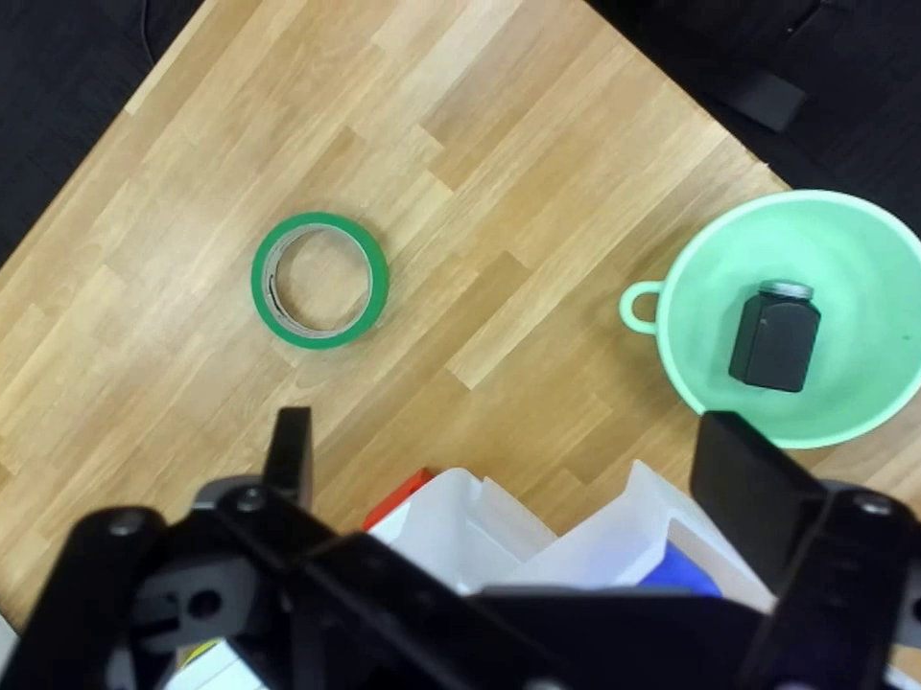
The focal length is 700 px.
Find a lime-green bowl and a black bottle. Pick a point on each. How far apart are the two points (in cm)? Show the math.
Lime-green bowl: pixel (816, 238), depth ≈ 46.5 cm
Black bottle: pixel (778, 329), depth ≈ 44.4 cm
Difference across the image ≈ 7.1 cm
Depth difference = 46.5 - 44.4 = 2.1 cm
Distance = √(difference across the image² + depth difference²) = √(7.1² + 2.1²) = 7.4 cm
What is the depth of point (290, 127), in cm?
52.9
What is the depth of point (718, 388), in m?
0.490
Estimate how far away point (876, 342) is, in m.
0.455
